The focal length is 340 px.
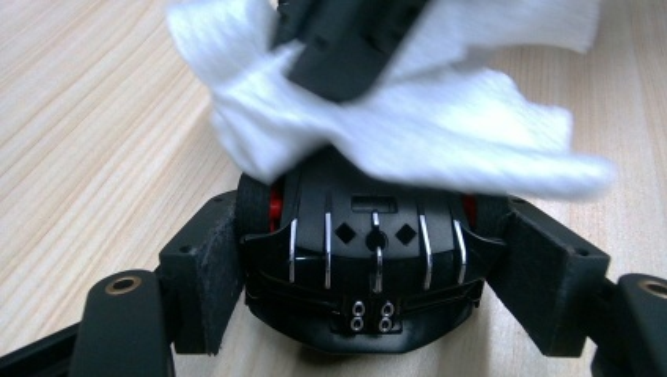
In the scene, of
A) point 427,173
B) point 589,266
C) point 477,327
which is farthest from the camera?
point 477,327

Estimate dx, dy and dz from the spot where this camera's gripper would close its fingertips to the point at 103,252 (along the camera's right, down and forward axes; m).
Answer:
(-0.094, 0.016, 0.011)

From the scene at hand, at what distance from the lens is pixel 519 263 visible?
0.07 meters

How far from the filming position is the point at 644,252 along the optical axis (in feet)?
0.37

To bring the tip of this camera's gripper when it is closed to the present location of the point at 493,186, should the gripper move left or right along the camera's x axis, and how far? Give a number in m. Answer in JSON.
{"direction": "right", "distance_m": 0.027}

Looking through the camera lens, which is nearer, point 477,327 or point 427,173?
point 427,173

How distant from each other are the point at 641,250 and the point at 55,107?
25.3cm

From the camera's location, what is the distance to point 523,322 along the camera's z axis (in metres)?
0.07

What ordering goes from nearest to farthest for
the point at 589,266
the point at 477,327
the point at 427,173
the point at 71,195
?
the point at 589,266, the point at 427,173, the point at 477,327, the point at 71,195

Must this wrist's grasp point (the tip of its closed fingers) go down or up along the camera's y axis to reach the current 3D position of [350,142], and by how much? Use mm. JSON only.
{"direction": "up", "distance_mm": 19}

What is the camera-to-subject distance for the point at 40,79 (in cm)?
18.0

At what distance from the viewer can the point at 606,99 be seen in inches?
5.81

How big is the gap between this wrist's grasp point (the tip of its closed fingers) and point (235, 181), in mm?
56

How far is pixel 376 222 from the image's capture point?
0.07 meters

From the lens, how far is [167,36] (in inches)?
7.56

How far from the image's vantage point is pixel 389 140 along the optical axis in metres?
0.08

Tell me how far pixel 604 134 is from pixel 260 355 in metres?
0.16

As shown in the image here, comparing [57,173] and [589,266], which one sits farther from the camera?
[57,173]

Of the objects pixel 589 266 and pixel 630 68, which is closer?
pixel 589 266

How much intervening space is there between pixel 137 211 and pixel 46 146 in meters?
0.06

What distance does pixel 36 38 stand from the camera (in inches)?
7.85

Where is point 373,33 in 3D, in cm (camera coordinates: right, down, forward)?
(1.0, -3.7, 8.1)

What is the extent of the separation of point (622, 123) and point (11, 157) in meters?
0.26

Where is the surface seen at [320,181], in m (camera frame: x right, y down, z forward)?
(-0.003, -0.002, 0.080)

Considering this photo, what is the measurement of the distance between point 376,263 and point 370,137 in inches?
1.23

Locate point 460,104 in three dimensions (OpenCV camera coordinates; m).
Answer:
(0.033, -0.022, 0.089)

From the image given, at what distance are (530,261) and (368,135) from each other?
0.05 metres
